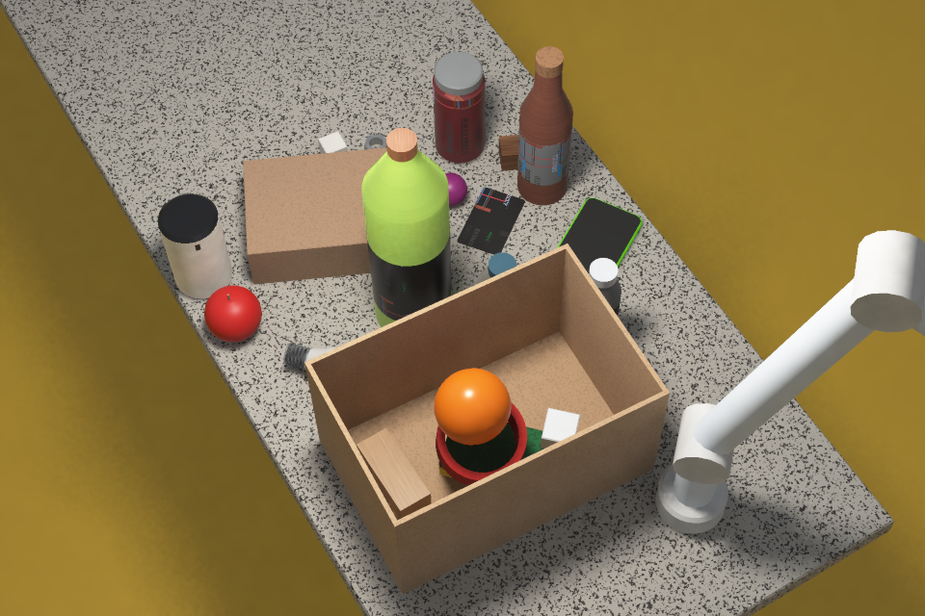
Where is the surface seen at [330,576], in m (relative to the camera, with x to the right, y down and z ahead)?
(-0.202, 0.409, 2.380)

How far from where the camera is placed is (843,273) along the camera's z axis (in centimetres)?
265.9

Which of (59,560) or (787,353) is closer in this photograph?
(787,353)

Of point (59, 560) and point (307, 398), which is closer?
point (307, 398)

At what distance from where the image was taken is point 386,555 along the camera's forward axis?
158.4 centimetres

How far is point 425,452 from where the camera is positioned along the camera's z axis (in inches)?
66.06

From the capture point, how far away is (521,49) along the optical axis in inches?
115.32

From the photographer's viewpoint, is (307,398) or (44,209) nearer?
(307,398)

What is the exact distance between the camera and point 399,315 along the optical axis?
67.28 inches

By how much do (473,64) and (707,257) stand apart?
1004mm

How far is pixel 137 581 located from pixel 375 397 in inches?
34.60

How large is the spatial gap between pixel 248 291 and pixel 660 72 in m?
1.375

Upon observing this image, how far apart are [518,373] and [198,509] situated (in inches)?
35.06

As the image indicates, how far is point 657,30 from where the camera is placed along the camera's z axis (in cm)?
295.1

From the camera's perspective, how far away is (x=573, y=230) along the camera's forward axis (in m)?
1.822

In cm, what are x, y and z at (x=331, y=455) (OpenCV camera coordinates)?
(-13.8, 15.6, 165.0)

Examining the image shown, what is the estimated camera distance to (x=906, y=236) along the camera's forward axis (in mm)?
1222
